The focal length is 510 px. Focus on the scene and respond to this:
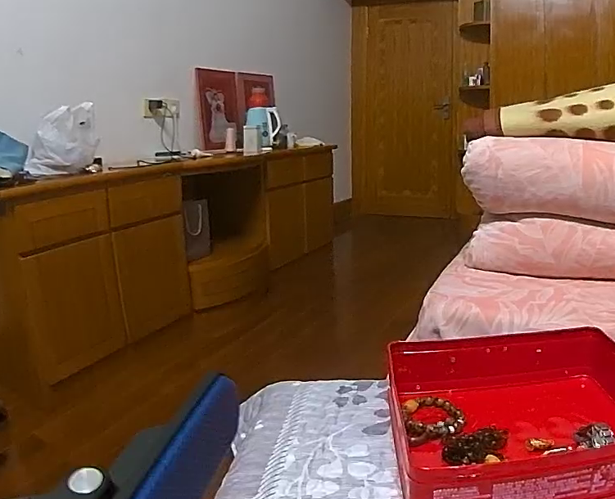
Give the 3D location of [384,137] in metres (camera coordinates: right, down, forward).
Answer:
(0.627, -0.940, 4.104)

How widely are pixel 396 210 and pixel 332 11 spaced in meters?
1.759

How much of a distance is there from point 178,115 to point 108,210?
102.4 centimetres

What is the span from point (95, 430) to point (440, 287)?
3.455 feet

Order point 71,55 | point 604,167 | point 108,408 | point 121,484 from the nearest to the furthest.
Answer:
point 121,484 < point 604,167 < point 108,408 < point 71,55

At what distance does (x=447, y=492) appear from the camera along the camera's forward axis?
0.317 metres

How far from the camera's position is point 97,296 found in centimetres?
159.3

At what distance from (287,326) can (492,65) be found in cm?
235.8

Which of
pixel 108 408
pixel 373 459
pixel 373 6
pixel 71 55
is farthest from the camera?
pixel 373 6

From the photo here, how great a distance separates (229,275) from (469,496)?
191.3 centimetres

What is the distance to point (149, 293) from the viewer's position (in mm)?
1806

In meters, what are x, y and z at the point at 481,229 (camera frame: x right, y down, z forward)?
(0.405, -0.046, 1.124)

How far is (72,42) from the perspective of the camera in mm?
1838

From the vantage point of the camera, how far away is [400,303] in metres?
2.207

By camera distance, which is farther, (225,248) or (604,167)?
(225,248)

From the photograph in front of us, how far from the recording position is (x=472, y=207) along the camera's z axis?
381.9cm

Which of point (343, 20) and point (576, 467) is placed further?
point (343, 20)

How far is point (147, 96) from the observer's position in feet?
7.465

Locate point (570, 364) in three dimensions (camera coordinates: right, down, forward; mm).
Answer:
(299, 139, 518)

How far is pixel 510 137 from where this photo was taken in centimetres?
105.0

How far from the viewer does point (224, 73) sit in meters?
2.752

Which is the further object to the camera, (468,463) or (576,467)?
(468,463)

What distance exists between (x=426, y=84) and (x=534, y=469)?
3.900 meters
